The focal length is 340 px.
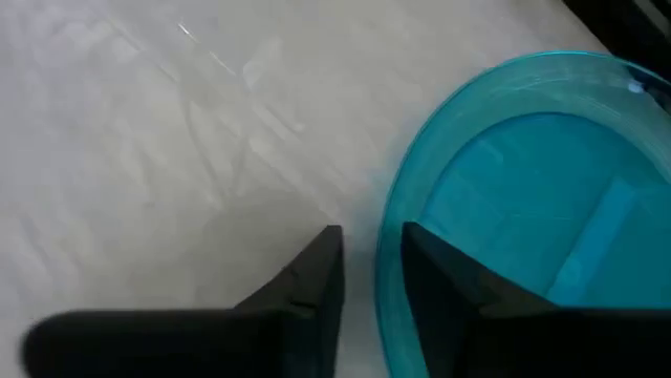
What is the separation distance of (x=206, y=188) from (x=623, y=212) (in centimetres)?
15.6

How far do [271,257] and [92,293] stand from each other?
5.1cm

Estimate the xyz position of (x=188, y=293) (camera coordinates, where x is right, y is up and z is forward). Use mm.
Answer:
(-44, -31, 102)

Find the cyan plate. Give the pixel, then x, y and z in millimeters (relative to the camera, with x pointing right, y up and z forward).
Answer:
(524, 221), at (70, -11, 124)

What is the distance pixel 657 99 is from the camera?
0.14 m

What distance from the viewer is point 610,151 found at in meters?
0.13

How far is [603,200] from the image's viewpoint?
131 millimetres

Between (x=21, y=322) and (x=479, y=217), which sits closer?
(x=21, y=322)

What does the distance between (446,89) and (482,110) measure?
0.051 feet

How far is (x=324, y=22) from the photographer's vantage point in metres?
0.12

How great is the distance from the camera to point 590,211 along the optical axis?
12.9 centimetres

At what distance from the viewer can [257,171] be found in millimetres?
110

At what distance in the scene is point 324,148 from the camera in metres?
0.12

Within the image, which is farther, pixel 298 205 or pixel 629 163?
pixel 629 163

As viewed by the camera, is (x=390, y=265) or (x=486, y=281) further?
(x=390, y=265)

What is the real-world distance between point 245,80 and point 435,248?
0.08 meters

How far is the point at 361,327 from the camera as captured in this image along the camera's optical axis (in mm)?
109

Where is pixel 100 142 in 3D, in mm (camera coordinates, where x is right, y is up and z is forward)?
(-70, 14, 101)
